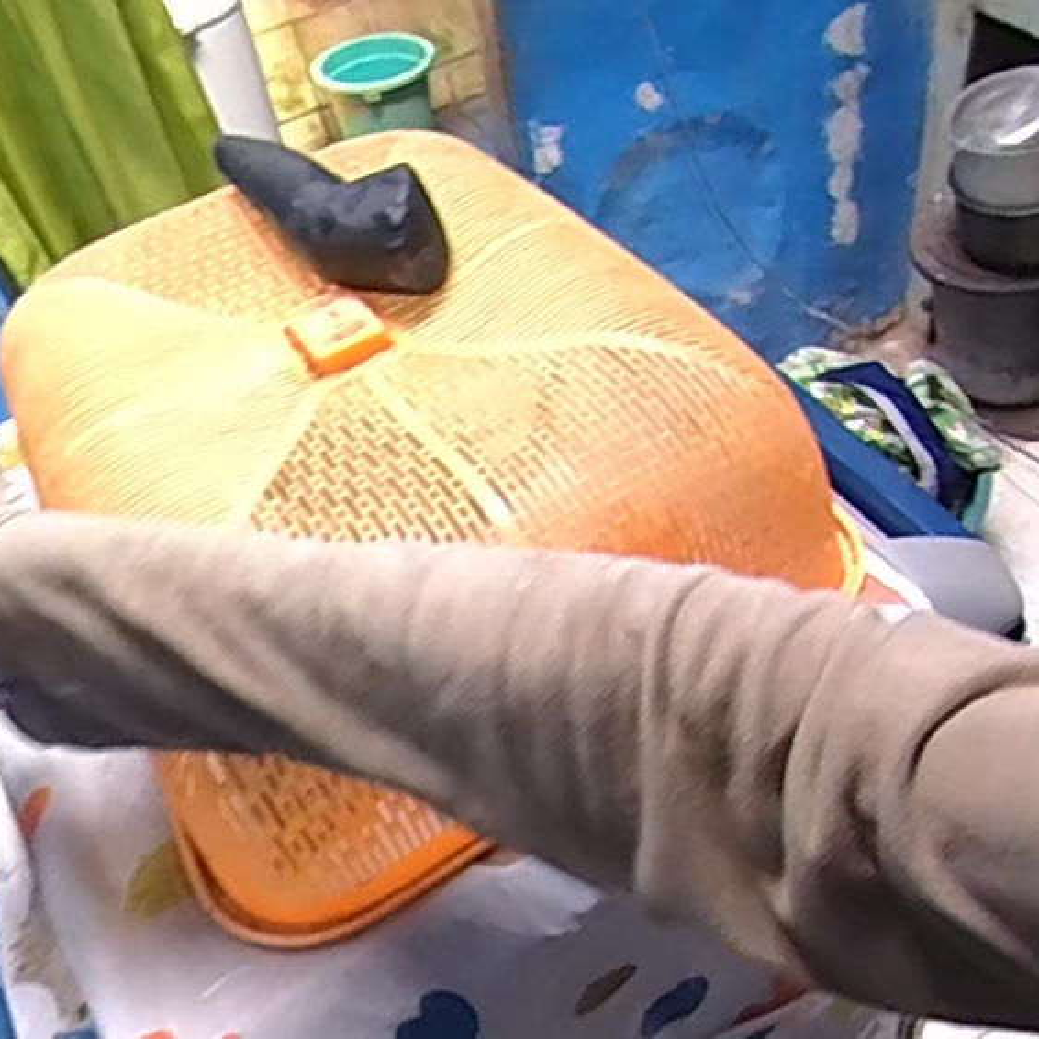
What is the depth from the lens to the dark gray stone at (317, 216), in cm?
55.9
